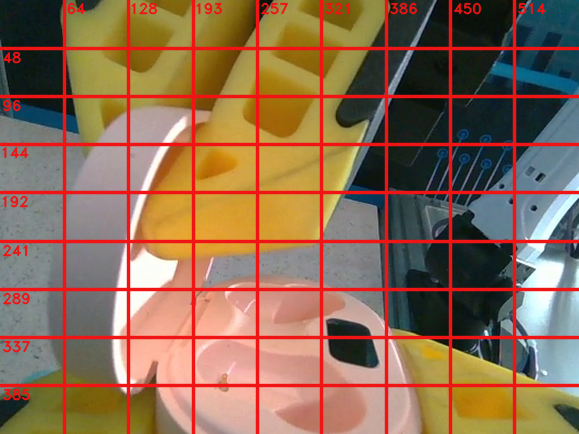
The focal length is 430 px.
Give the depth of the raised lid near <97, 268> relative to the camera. approximately 0.043 m
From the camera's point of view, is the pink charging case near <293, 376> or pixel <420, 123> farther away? pixel <420, 123>
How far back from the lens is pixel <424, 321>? approximately 0.466 m
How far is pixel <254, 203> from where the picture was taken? approximately 0.066 m
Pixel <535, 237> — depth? approximately 0.366 m
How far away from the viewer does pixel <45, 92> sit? approximately 0.738 m
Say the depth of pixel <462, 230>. approximately 0.398 m
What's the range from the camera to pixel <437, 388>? approximately 0.065 m
